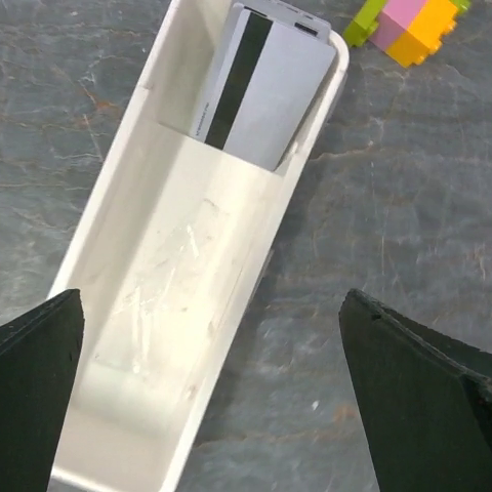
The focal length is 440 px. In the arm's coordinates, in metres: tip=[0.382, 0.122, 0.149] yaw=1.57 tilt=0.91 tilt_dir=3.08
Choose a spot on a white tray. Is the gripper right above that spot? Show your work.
White tray: pixel (168, 251)
Going straight down, the gripper lands at: (197, 277)
Gap right in the picture: about -0.019 m
Gap up in the picture: about 0.017 m
Picture right, in the arm's axes = (cos(yaw), sin(yaw)) = (cos(1.57), sin(1.57)) = (0.001, 1.000)
Picture up, in the arm's axes = (-sin(yaw), cos(yaw)) = (-1.000, 0.001)
Move = gap right * picture right + gap up * picture up = -0.019 * (0.001, 1.000) + 0.017 * (-1.000, 0.001) = (-0.017, -0.019) m
Target = tip + move = (0.382, 0.122) + (-0.017, -0.019) = (0.365, 0.103) m
Length of the move = sqrt((-0.017)^2 + (-0.019)^2) = 0.025 m
Lined up (within 0.02 m)? 0.025 >= 0.02, so no
